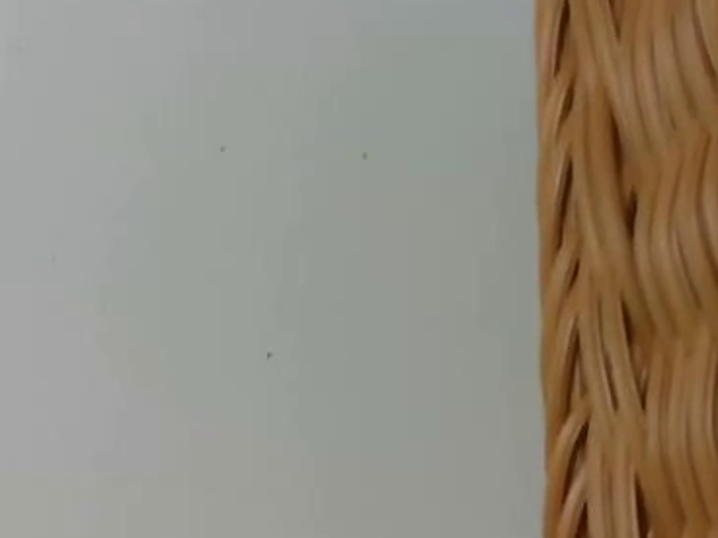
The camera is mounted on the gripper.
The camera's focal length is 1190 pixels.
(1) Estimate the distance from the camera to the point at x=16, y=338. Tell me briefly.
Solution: About 0.231 m.
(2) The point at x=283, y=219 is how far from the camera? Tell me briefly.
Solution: I'd estimate 0.258 m.
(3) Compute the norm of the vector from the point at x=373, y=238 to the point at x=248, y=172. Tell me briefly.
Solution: The distance is about 0.031 m.
